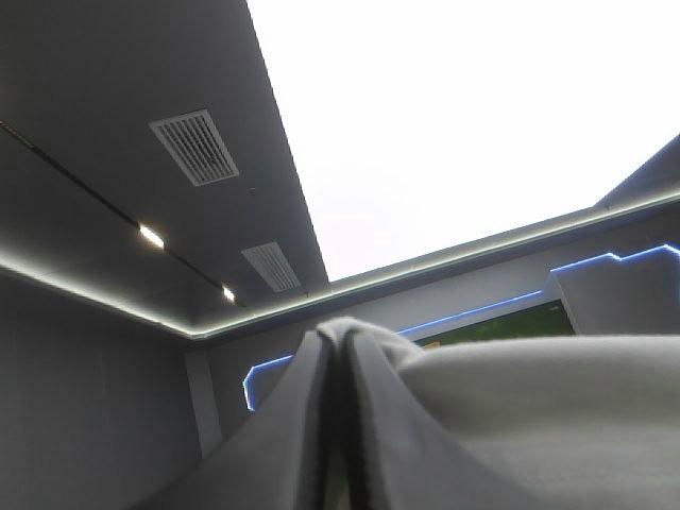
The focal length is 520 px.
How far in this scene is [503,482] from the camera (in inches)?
2.51

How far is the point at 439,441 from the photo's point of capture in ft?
0.243

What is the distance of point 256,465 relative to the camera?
6.8 centimetres

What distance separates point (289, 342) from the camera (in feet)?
16.262

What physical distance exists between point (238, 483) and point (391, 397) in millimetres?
31

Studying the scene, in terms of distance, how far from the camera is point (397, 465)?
0.067 metres

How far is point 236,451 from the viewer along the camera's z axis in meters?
0.071

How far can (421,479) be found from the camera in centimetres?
6.4

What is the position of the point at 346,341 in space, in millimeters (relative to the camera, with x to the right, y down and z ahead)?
(2, 23, 109)

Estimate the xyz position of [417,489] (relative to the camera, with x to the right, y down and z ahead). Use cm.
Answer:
(0.9, 3.0, 6.2)

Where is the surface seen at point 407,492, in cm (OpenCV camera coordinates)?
(0.8, 3.0, 6.1)

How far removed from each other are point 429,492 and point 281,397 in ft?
0.105

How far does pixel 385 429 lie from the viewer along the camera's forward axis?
77 mm

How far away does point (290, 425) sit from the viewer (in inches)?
3.07
